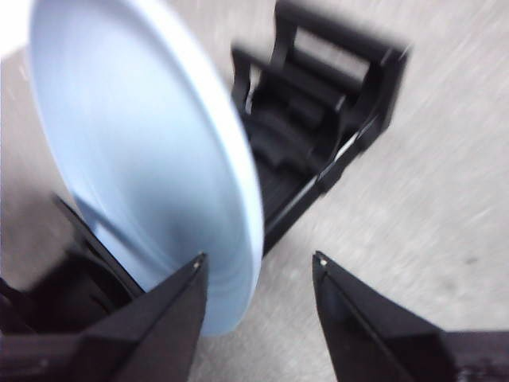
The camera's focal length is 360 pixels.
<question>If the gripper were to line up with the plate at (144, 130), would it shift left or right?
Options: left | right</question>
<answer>left</answer>
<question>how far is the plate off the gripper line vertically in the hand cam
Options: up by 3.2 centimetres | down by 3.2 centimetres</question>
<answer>up by 3.2 centimetres</answer>
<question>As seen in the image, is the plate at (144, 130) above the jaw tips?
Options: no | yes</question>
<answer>yes</answer>
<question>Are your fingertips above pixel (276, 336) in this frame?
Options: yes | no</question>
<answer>yes</answer>
